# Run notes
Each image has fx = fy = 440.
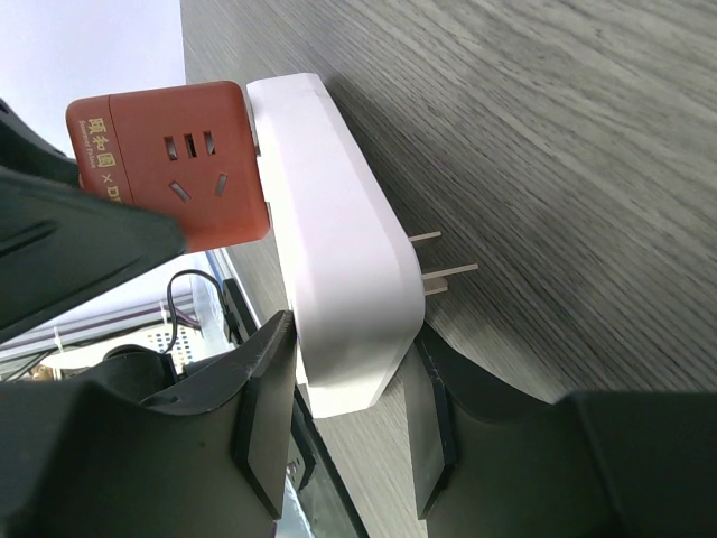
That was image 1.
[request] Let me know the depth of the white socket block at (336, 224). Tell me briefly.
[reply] Around 0.113 m.
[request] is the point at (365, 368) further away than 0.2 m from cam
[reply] No.
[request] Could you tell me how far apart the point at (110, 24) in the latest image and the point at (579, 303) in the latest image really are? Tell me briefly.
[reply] Close to 0.476 m.
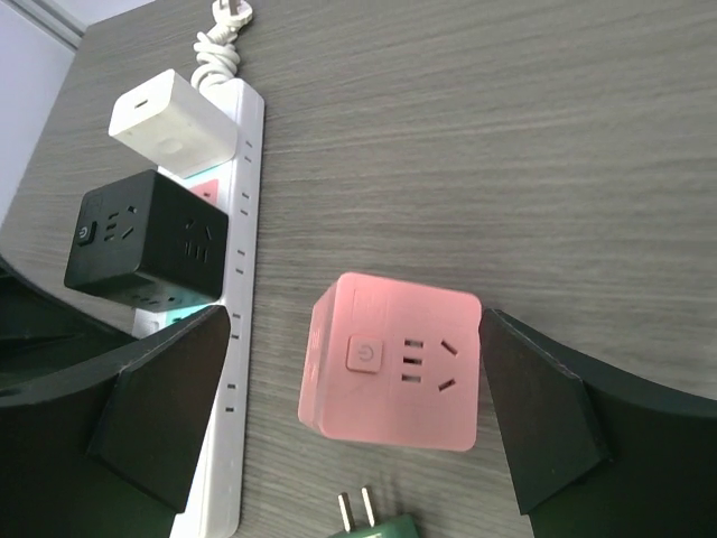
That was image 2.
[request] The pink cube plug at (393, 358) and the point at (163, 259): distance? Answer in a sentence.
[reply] I get 0.136 m.
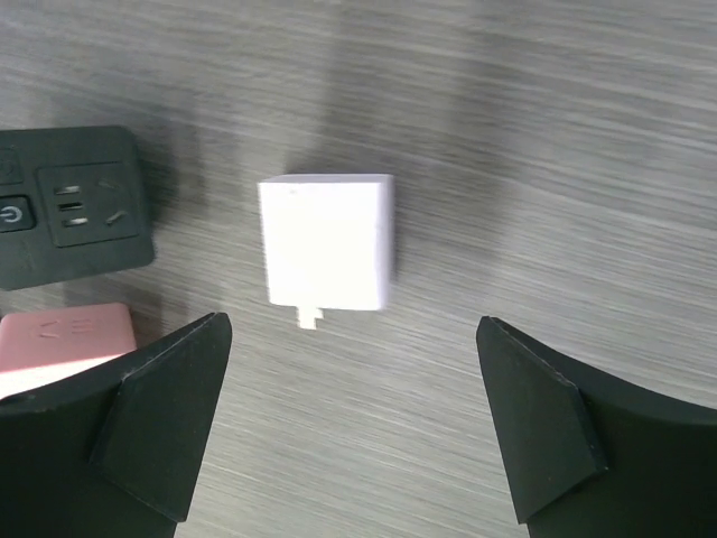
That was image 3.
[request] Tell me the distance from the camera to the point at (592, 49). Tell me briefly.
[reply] 0.171 m.
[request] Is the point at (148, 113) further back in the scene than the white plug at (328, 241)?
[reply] Yes.
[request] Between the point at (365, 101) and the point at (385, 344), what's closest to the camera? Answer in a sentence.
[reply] It's the point at (365, 101).
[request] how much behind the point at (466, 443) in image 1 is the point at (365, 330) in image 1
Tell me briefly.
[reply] 0.042 m.
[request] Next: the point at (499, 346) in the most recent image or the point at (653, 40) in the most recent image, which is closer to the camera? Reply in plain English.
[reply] The point at (499, 346) in the most recent image, by the look of it.
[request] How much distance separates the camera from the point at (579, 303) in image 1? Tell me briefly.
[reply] Estimated at 0.106 m.
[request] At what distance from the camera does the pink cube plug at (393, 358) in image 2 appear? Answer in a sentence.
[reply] It's about 0.158 m away.
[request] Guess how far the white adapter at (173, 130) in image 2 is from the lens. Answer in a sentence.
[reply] The white adapter at (173, 130) in image 2 sits about 0.262 m away.
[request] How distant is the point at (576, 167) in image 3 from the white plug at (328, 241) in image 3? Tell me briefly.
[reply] roughly 0.110 m
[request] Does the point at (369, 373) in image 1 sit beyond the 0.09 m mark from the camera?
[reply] Yes.
